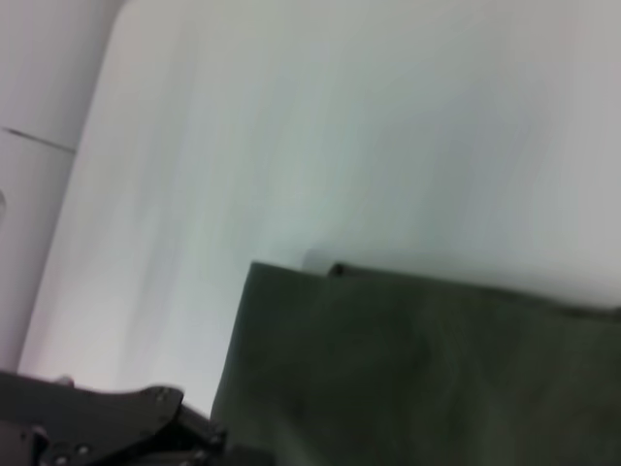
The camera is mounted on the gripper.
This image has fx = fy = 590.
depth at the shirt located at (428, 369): 0.291 m
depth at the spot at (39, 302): 0.731 m
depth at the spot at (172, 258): 0.536 m
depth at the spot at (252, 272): 0.403 m
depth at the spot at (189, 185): 0.544 m
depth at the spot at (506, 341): 0.265 m
